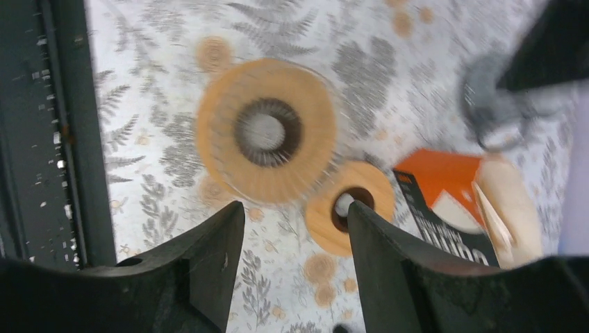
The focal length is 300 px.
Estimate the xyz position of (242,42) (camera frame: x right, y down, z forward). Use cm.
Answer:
(-6.0, -13.9, 32.7)

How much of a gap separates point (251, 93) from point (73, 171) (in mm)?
207

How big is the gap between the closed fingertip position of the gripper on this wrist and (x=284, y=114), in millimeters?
128

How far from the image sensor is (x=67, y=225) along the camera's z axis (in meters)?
0.302

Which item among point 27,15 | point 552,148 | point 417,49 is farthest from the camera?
point 552,148

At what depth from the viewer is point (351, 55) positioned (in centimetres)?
36.6

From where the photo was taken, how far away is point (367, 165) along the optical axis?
36.7 centimetres

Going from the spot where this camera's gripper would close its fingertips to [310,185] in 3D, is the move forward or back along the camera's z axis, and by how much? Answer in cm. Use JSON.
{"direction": "forward", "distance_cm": 12.3}

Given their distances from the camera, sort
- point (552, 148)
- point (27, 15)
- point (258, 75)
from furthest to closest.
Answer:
point (552, 148)
point (27, 15)
point (258, 75)

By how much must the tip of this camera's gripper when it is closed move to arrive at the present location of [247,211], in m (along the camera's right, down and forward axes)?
(-0.058, 0.031, 0.207)

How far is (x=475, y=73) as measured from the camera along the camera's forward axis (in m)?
0.424

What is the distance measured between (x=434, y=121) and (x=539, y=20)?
16.0 cm

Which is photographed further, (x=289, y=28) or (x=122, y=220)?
(x=289, y=28)

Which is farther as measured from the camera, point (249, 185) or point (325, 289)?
point (325, 289)

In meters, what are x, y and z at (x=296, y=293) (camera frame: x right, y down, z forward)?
(-0.001, 0.163, 0.393)

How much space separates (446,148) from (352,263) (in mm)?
213

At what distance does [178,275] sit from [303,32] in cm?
33.3

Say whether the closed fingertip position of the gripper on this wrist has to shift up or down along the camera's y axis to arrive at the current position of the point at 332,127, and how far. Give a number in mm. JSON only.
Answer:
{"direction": "up", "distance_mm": 56}

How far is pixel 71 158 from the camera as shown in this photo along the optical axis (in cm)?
29.8

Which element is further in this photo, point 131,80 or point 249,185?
point 131,80

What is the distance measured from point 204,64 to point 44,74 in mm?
146

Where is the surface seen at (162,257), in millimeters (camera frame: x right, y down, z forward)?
(-36, 23, 79)

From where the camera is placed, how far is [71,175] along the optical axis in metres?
0.298

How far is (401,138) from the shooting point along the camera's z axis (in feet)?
1.331

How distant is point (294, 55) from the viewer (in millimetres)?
346

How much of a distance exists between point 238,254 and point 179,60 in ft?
0.828

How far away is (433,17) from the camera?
393 mm
